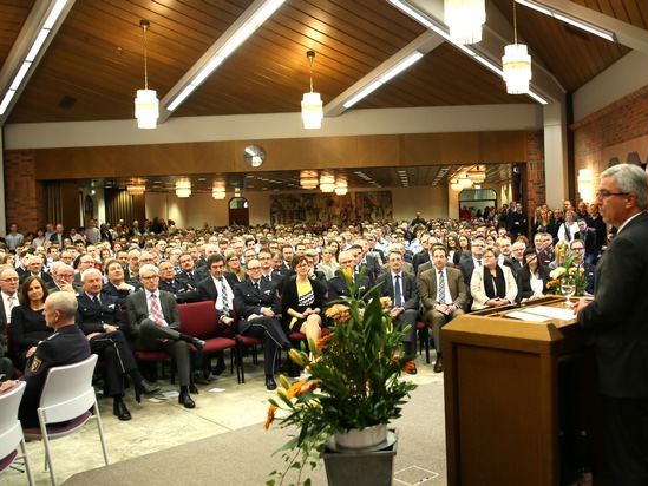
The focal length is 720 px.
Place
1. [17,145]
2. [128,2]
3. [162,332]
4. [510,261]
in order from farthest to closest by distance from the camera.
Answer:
[17,145], [128,2], [510,261], [162,332]

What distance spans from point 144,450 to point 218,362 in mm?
2367

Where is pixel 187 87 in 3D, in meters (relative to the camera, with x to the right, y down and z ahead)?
(-2.87, -3.25, 15.21)

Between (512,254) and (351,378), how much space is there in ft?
20.2

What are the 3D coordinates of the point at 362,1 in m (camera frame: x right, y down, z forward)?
(0.63, -3.92, 11.76)

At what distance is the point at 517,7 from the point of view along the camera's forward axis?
11.8m

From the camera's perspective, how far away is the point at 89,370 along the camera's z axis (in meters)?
4.29

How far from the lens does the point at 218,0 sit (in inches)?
457

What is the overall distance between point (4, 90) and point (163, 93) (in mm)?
3239

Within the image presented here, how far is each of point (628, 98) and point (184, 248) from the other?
25.2 ft

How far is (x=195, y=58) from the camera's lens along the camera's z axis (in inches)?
555

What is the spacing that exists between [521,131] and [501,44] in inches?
188

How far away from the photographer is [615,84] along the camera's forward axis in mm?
12758

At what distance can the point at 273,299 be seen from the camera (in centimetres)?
714

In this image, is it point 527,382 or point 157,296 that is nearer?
point 527,382

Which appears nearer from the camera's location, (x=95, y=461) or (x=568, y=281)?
(x=568, y=281)

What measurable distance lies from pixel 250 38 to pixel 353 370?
11.8 m

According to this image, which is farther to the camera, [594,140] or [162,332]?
[594,140]

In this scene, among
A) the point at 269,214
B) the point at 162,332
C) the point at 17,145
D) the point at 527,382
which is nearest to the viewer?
the point at 527,382

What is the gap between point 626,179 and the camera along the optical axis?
2746 millimetres

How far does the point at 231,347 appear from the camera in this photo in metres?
7.03

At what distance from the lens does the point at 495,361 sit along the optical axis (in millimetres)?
2735

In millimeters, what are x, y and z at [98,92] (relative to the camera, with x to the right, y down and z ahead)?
(-5011, -3346, 16165)
